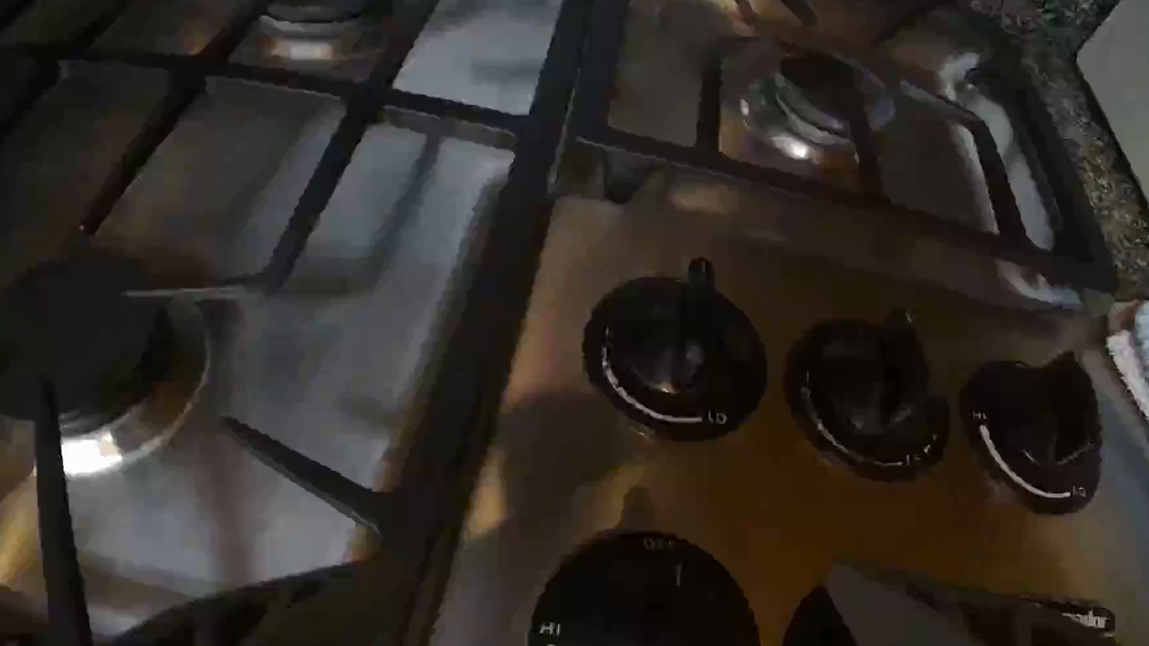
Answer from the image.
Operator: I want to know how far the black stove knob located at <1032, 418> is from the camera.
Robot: That's 23.1 centimeters.
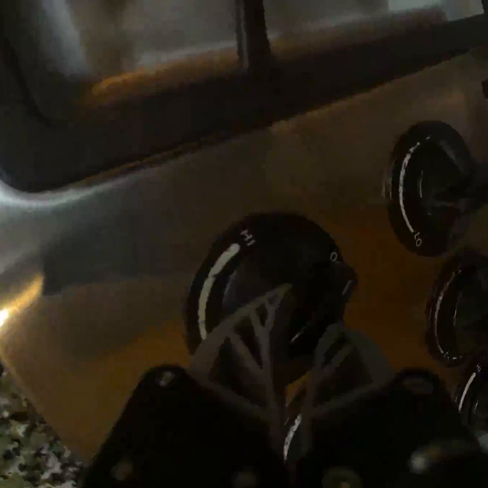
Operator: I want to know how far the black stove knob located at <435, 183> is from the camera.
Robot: That's 16.1 centimeters.
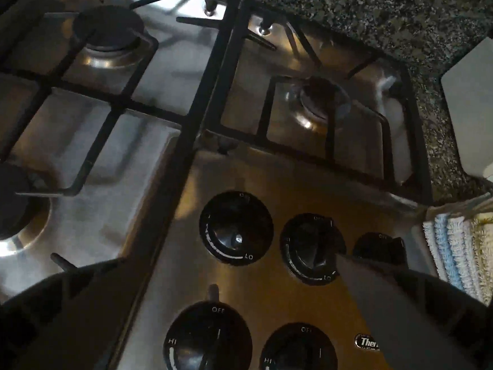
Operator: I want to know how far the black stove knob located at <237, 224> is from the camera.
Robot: That's 23.7 centimeters.
